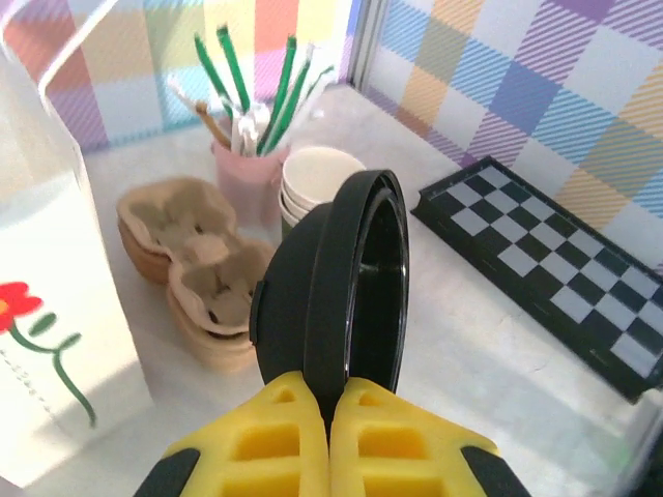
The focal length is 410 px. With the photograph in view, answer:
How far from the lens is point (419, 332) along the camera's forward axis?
0.47 metres

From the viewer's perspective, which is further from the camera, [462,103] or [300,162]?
[462,103]

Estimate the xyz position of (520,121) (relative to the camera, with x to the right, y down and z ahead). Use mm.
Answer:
(322, -212, 667)

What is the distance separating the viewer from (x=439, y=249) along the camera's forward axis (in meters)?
0.56

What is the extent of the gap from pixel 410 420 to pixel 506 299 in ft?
1.65

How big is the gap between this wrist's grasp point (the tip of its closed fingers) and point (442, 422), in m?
0.03

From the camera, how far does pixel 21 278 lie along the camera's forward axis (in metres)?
0.19

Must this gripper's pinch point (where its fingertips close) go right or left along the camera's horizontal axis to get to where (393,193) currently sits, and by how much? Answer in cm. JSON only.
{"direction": "right", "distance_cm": 2.1}

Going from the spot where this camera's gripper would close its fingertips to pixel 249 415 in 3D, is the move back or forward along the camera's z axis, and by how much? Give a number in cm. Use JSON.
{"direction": "back", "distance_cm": 1.9}

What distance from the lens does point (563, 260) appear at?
53.1 cm

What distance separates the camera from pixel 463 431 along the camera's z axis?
0.07 m

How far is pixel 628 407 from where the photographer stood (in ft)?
1.48

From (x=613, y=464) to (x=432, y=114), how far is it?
62.1 centimetres

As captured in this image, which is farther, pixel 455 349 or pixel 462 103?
pixel 462 103

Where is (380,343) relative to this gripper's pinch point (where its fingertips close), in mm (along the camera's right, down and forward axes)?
(20, 1, 65)

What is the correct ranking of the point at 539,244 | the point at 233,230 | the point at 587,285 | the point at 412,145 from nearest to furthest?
the point at 233,230 → the point at 587,285 → the point at 539,244 → the point at 412,145

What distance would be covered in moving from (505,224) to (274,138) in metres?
0.33

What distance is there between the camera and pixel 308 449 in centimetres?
6.3

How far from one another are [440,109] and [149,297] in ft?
2.03

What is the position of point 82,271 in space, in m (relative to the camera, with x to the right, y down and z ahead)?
(-0.132, 0.012, 0.218)

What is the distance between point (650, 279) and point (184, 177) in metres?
0.60

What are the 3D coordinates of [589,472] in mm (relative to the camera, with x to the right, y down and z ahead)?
(260, 219, 396)

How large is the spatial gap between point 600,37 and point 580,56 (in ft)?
0.10

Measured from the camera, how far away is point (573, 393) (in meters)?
0.45

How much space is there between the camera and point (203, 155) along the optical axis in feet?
2.02

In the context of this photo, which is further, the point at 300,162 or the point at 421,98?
the point at 421,98

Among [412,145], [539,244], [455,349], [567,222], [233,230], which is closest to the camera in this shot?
[233,230]
